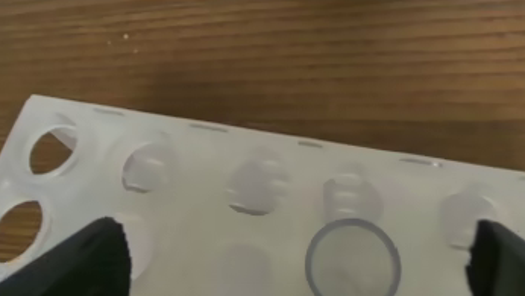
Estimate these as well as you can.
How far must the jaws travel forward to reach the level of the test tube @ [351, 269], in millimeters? 16 millimeters.
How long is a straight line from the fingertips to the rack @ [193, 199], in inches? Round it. 2 inches.
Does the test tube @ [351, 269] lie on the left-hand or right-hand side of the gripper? Right.
